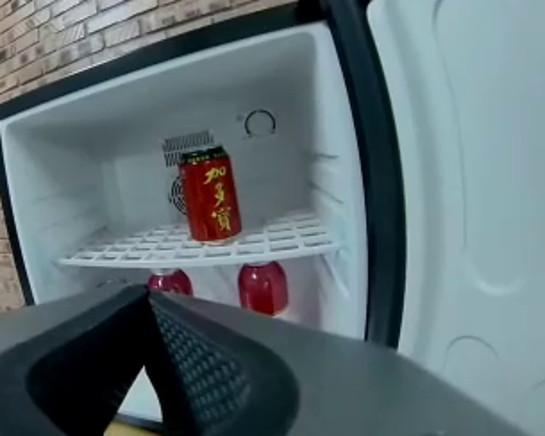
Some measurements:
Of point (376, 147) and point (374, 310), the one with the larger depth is point (374, 310).
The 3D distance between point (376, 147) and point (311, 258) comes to 27.5 cm.
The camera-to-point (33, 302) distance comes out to 26.2 cm.
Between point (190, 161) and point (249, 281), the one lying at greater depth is point (249, 281).
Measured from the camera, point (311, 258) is 43.1 cm away.
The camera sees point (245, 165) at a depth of 42.7 cm.
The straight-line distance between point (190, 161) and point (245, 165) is 14.1 cm.
